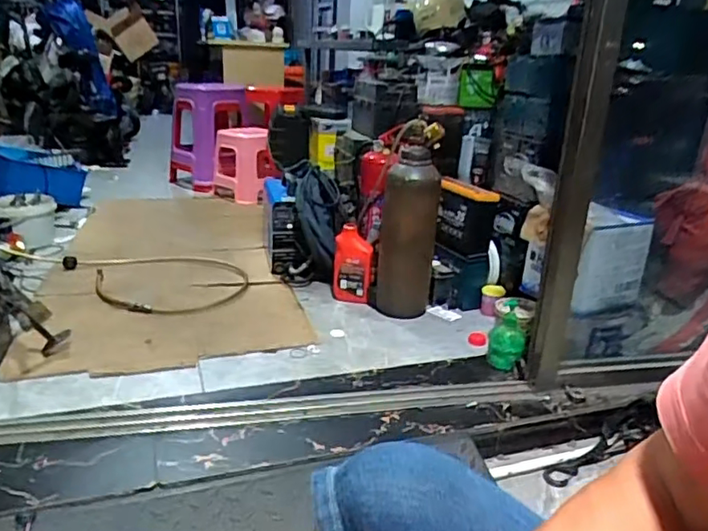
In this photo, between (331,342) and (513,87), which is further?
(513,87)

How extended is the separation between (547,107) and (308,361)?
0.93 m

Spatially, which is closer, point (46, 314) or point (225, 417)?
point (225, 417)

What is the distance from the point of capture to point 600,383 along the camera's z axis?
131.1cm

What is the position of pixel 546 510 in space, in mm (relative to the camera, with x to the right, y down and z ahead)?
(362, 461, 1099)

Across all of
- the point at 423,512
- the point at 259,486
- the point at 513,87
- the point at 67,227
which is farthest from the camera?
the point at 67,227

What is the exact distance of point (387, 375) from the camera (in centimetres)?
134.0

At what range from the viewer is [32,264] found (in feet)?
5.99

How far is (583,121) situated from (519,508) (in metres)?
0.86

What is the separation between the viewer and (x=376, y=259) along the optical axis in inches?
67.63

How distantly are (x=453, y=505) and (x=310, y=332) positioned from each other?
111.9 cm

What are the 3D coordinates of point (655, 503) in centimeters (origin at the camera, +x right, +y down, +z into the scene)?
(18.3, 14.4, 35.4)

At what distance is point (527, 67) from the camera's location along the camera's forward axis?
5.175ft

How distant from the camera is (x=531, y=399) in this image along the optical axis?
4.160ft

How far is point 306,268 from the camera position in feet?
6.01

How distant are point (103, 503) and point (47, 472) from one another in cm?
13.1

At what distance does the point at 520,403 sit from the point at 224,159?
1980 mm

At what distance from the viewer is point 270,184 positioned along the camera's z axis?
82.26 inches

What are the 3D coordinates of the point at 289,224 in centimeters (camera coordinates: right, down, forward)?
(-20.6, -13.2, 185.9)

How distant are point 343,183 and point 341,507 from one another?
1803 mm

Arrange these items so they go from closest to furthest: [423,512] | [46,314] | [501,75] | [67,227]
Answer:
[423,512] < [46,314] < [67,227] < [501,75]

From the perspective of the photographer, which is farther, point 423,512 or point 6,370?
point 6,370

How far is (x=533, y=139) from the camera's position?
1616mm
